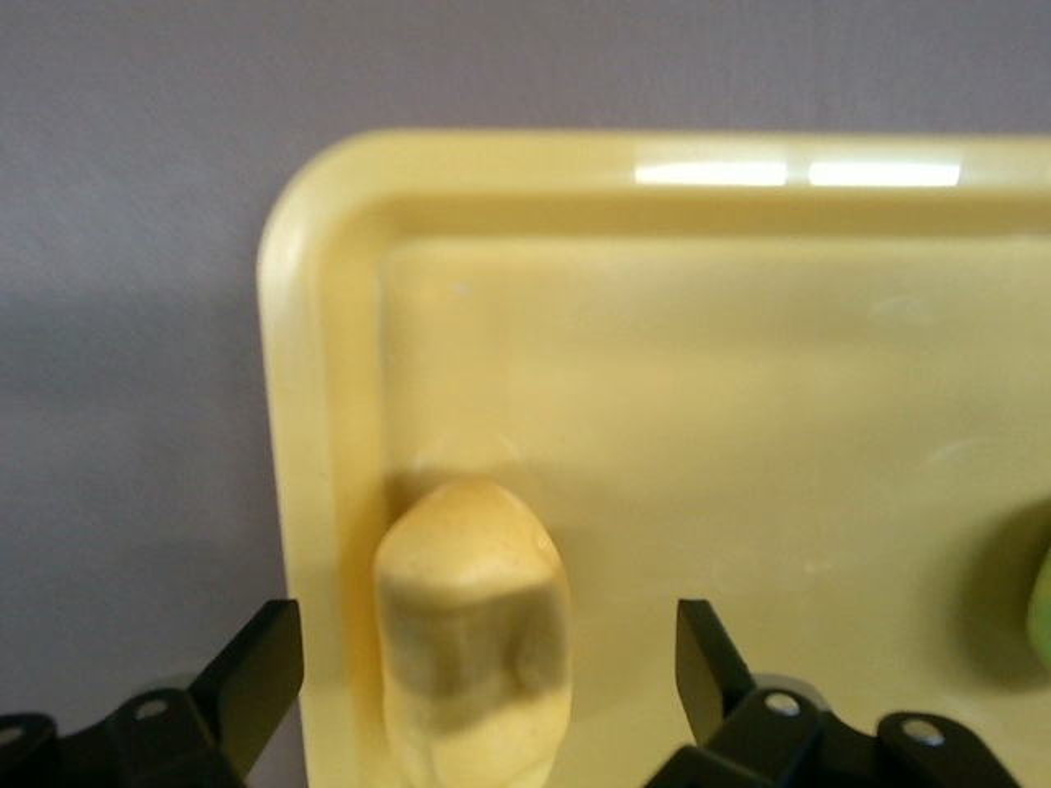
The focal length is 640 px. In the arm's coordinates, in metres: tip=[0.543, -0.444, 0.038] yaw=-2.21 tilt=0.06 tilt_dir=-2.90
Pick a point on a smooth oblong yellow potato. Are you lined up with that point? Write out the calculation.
Smooth oblong yellow potato: at (473, 631)
Where the gripper would land: (490, 630)
Gap right in the image ≈ -0.005 m
Gap up in the image ≈ 0.000 m
Image right, in the arm's axes = (cos(yaw), sin(yaw)) = (cos(-2.21), sin(-2.21)) = (-0.597, -0.803)
Image up, in the arm's axes = (-sin(yaw), cos(yaw)) = (0.803, -0.597)
Move = gap right * image right + gap up * image up = -0.005 * (-0.597, -0.803) + 0.000 * (0.803, -0.597) = (0.003, 0.004) m
New position = tip + move = (0.543, -0.444) + (0.003, 0.004) = (0.546, -0.440) m
Distance to move = sqrt(0.003^2 + 0.004^2) = 0.005 m
Lined up (within 0.02 m)? 0.005 < 0.02, so yes
